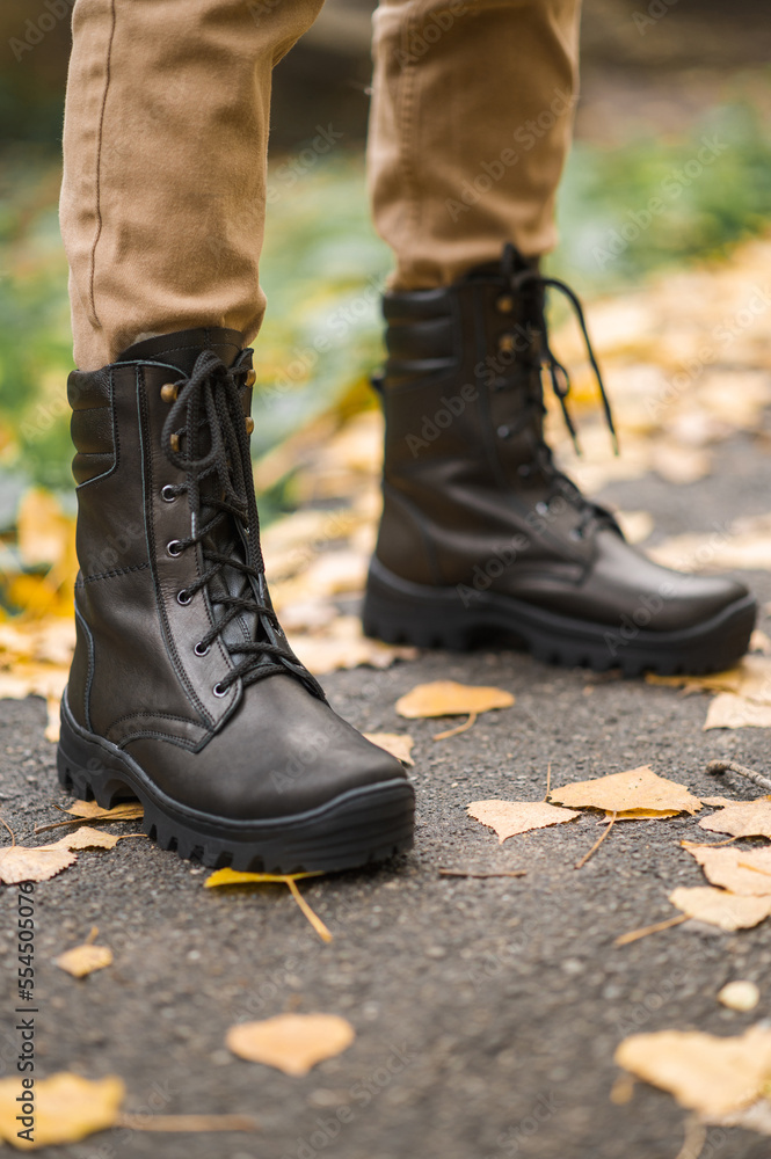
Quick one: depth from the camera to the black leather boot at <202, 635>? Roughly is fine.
roughly 33 inches
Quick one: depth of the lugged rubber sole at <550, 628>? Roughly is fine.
roughly 43 inches
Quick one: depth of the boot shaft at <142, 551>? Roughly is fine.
roughly 34 inches
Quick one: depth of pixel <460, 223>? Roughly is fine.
roughly 42 inches
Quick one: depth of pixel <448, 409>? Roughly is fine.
roughly 43 inches
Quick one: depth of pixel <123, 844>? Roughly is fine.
roughly 34 inches
